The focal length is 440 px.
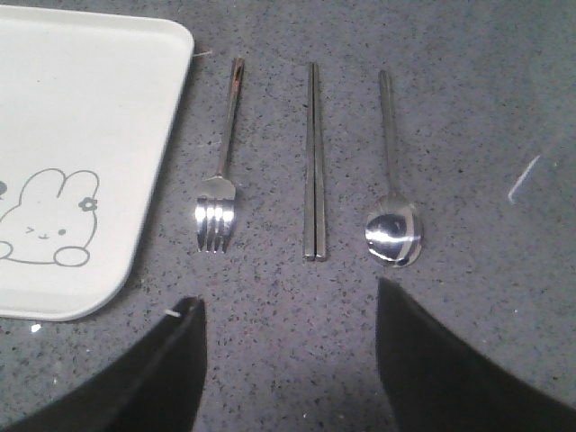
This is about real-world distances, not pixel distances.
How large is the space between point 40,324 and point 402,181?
0.796 feet

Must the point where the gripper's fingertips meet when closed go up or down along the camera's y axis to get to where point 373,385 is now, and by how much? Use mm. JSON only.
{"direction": "down", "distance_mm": 63}

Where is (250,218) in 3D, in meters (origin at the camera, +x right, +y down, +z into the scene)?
(-0.023, 0.008, 0.291)

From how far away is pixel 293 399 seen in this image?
0.230 meters

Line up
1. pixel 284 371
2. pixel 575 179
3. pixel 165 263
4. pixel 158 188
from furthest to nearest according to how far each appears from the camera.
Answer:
pixel 575 179 → pixel 158 188 → pixel 165 263 → pixel 284 371

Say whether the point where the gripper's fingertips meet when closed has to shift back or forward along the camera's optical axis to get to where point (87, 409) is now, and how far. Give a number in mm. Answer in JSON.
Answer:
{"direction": "back", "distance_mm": 49}

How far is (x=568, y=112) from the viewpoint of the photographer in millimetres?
363

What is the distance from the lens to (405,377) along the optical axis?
9.4 cm

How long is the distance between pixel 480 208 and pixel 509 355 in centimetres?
9.9

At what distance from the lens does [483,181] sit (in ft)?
1.042

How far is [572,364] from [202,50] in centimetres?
34.7

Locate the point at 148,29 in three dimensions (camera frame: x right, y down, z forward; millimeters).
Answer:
(-118, -152, 384)

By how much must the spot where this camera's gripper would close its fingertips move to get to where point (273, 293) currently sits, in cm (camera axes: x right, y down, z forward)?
(-1.0, 2.0, 14.6)

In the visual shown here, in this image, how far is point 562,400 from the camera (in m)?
0.237

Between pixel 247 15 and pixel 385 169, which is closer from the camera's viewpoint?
pixel 385 169

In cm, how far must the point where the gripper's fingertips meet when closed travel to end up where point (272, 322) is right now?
14.1

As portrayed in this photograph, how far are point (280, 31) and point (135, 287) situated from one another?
10.40 inches

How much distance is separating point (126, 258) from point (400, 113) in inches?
9.09

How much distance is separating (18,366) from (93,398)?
202mm

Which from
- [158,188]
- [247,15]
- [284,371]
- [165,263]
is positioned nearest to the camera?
[284,371]

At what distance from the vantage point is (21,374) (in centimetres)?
23.1

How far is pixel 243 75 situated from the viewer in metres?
0.368

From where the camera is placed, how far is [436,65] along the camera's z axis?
388mm

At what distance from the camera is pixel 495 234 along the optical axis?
293mm

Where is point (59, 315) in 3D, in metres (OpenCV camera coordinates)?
(-0.119, 0.058, 0.236)

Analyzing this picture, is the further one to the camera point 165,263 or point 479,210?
point 479,210

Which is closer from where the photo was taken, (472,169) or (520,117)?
(472,169)
